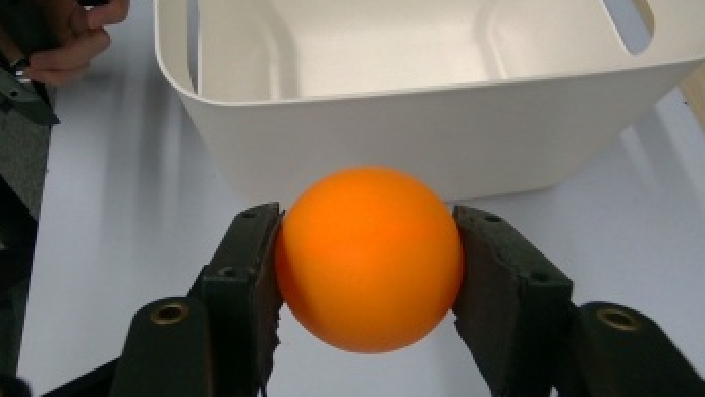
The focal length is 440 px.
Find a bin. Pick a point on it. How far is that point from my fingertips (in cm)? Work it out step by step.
Where the fingertips would meet: pixel (356, 231), depth ≈ 11.2 cm
Bin: pixel (441, 74), depth ≈ 36.5 cm
Ahead = object depth - fingertip depth = 36.5 - 11.2 = 25.3 cm
Right of the fingertips ≈ 9.0 cm
Down from the fingertips ≈ -11.5 cm
Total distance = √(ahead² + right² + down²) = √(25.3² + 9.0² + (-11.5)²) = 29.2 cm
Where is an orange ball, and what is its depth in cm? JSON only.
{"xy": [365, 259], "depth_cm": 8.0}
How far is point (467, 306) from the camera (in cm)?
8.8
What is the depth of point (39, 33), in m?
0.290
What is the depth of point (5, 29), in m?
0.278
